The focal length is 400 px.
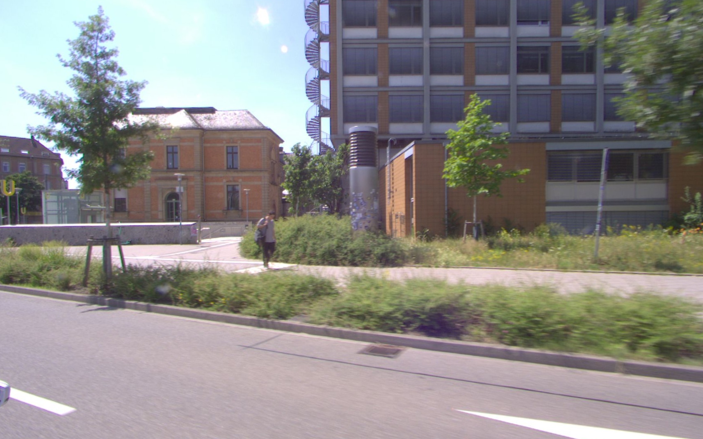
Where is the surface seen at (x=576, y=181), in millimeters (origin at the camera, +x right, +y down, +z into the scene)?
(10996, -1795, 19300)

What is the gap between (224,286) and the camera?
7283 millimetres

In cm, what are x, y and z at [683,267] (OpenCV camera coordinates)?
(808, 113, 947)

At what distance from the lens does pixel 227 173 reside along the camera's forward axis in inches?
1741

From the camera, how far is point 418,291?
6017 mm

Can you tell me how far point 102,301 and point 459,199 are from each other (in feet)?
51.0

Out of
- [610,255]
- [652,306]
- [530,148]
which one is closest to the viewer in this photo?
[652,306]

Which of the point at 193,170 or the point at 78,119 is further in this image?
the point at 193,170

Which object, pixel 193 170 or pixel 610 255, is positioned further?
pixel 193 170

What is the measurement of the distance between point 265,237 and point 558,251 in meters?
8.97

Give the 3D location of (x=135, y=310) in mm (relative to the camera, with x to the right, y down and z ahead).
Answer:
(-4044, 1643, 7685)

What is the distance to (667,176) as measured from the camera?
62.0ft

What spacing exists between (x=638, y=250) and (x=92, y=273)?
1397 centimetres

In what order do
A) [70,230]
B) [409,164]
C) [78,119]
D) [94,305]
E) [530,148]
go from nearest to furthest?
1. [94,305]
2. [78,119]
3. [530,148]
4. [409,164]
5. [70,230]

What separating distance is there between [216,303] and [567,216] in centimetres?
1764

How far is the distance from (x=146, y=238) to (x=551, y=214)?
77.7 ft

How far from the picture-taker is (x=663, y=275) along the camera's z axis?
9.06m

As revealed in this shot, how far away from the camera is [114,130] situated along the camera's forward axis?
34.5ft

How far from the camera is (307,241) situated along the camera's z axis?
1358cm

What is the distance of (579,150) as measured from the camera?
19128 millimetres

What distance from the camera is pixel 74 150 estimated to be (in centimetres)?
972

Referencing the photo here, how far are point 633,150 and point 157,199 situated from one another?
4250cm
